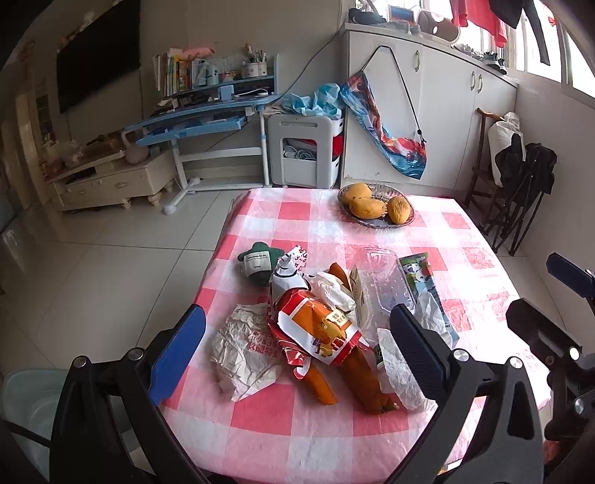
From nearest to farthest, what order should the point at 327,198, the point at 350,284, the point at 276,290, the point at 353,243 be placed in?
the point at 276,290 → the point at 350,284 → the point at 353,243 → the point at 327,198

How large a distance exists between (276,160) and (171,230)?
0.694m

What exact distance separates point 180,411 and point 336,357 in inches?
6.42

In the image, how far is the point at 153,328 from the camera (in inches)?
25.98

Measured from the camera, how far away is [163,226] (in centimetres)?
113.0

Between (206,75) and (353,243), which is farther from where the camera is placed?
(206,75)

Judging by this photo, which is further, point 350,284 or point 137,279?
point 137,279

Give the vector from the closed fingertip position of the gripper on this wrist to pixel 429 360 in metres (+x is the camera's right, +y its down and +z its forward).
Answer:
(0.051, 0.010, -0.062)

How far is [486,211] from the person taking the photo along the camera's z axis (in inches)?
39.28

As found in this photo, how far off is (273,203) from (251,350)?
0.298 metres

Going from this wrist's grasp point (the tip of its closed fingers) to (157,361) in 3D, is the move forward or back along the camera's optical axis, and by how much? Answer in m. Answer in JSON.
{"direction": "back", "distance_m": 0.068}

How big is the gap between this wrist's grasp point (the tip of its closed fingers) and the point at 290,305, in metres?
0.082

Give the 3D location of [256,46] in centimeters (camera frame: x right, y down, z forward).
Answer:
(-23.5, -114.1, 96.1)

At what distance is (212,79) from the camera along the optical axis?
1.042 metres

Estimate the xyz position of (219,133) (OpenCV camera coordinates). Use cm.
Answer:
(-49.7, -70.3, 131.2)

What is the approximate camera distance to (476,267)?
29.4 centimetres

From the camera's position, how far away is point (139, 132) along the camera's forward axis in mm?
1045

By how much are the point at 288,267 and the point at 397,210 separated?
0.830 feet

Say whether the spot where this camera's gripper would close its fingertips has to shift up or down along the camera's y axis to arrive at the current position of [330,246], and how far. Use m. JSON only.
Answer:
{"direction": "up", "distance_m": 0.028}

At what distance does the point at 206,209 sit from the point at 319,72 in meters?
1.045

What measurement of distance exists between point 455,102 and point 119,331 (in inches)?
76.50

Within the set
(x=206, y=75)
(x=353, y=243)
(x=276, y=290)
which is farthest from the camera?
(x=206, y=75)

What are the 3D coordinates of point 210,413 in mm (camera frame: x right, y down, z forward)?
(-81, 163, 161)

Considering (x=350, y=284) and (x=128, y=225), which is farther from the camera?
(x=128, y=225)

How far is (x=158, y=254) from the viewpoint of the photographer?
952 millimetres

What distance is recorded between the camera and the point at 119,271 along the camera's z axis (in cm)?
86.2

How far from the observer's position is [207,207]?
4.105 feet
